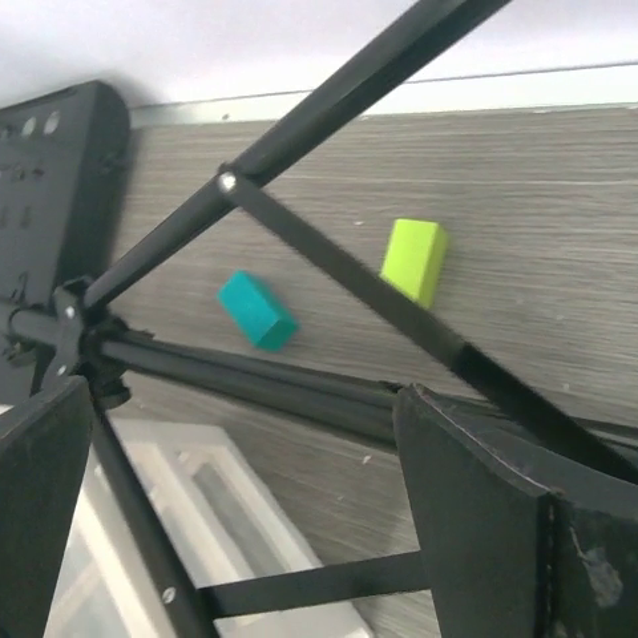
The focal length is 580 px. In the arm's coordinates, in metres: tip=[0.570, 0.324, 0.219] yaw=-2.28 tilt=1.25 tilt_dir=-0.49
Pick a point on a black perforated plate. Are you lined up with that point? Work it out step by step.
Black perforated plate: pixel (25, 212)
Going straight down, the gripper lands at: (349, 426)
Offset right in the picture ≈ -0.323 m
Offset up in the picture ≈ 0.221 m
Picture right, in the arm's axes = (cos(yaw), sin(yaw)) = (cos(-2.28), sin(-2.28)) = (-0.651, -0.759)
Picture up, in the arm's axes = (-sin(yaw), cos(yaw)) = (0.759, -0.651)
Move = offset right × picture right + offset up × picture up = -0.323 × (-0.651, -0.759) + 0.221 × (0.759, -0.651) = (0.378, 0.101) m
Target = tip + move = (0.570, 0.324) + (0.378, 0.101) = (0.948, 0.425) m
Distance to move = √(0.378² + 0.101²) = 0.391 m
Lined up (within 0.02 m)? 0.391 ≥ 0.02, so no
